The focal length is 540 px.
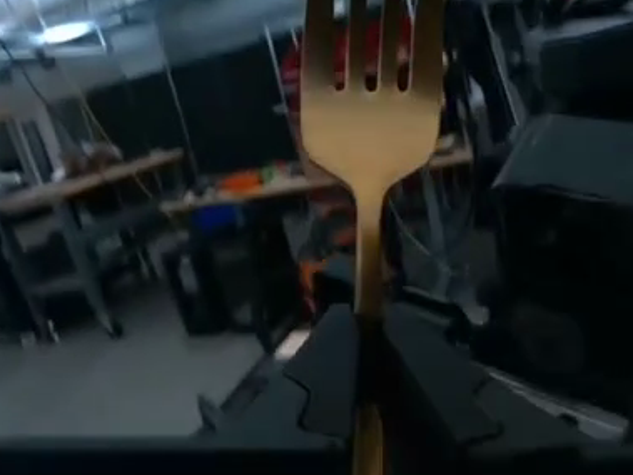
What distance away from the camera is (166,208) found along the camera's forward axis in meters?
3.280

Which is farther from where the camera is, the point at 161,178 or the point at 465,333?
the point at 161,178

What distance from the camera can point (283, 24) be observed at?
14.739 feet

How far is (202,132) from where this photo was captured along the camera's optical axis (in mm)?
4278

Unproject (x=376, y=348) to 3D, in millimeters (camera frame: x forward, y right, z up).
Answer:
(99, 11, -20)

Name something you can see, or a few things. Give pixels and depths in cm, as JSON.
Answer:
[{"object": "gold fork", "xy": [369, 131], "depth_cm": 10.2}]

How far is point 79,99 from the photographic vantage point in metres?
4.515

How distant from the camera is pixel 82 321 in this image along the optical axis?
3.898m

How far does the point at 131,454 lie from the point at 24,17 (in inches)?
206.99

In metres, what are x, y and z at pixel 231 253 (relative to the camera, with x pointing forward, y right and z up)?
(3.004, -0.470, -0.089)

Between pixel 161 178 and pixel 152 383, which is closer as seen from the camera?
pixel 152 383

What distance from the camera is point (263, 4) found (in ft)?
14.861

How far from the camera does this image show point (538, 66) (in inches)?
8.26

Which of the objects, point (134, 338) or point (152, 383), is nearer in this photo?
point (152, 383)

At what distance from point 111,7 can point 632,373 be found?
514.4 cm

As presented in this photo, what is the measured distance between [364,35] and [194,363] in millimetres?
2936

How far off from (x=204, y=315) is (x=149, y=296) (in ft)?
3.685

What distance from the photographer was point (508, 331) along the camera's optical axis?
0.184 m
